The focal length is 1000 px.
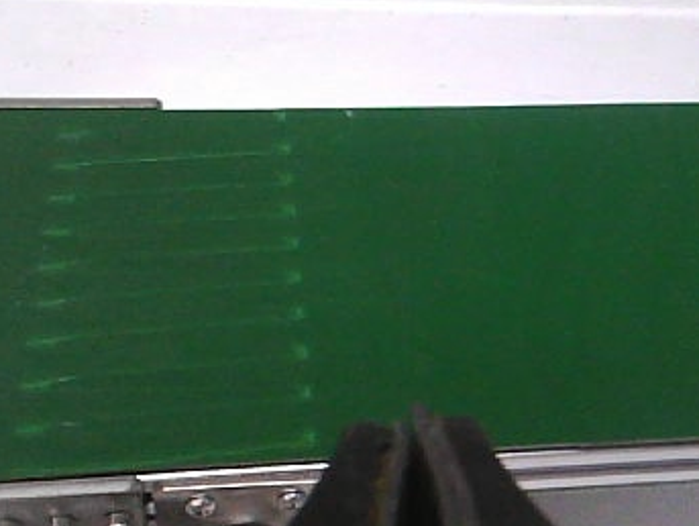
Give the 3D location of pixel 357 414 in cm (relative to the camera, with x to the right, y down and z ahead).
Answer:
(0.2, 4.4, 28.8)

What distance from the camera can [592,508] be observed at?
34.9 cm

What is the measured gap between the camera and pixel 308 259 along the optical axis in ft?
1.068

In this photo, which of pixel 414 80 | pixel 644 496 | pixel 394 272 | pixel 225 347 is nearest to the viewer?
pixel 225 347

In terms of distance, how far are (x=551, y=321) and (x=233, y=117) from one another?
13.9cm

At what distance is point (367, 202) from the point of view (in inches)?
13.54

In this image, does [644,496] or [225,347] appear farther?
[644,496]

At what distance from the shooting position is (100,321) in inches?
12.02

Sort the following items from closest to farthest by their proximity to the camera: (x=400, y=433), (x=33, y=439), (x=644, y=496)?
1. (x=400, y=433)
2. (x=33, y=439)
3. (x=644, y=496)

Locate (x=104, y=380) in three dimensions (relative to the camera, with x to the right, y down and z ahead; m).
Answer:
(-0.070, 0.033, 0.291)

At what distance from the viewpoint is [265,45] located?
0.508 meters

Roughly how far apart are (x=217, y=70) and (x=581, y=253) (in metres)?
0.234

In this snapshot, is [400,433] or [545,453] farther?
[545,453]

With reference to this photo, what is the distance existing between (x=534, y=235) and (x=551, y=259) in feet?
0.039

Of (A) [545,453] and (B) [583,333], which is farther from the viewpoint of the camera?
(B) [583,333]

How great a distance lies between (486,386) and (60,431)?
0.397 feet

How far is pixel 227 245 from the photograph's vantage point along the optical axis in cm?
32.8

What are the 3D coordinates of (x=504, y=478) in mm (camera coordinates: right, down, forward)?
(16, 22, 101)

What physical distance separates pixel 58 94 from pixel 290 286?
0.213 metres

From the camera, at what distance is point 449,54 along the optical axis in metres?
0.514

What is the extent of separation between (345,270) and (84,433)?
0.095 metres

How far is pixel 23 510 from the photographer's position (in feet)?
0.875

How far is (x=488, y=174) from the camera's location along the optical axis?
1.166 ft
